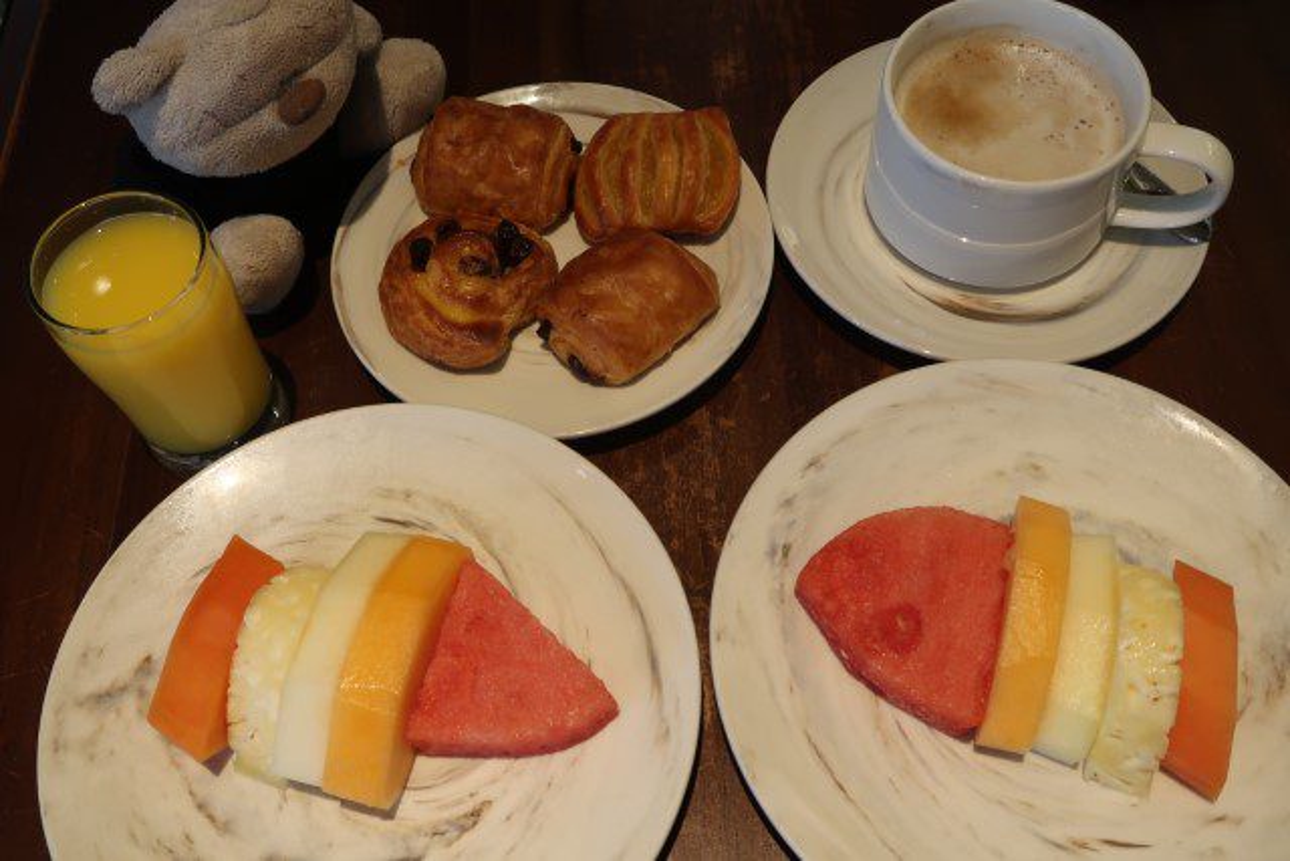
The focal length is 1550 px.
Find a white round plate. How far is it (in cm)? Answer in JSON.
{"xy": [920, 297], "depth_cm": 63.3}
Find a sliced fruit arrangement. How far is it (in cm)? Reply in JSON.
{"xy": [367, 670], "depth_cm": 51.6}
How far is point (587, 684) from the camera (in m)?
0.531
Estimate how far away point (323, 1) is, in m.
0.616
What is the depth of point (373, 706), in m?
0.512
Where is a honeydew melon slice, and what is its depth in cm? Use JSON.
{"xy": [327, 658], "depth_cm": 51.9}
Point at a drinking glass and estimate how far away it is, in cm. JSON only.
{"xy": [160, 327], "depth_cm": 56.8}
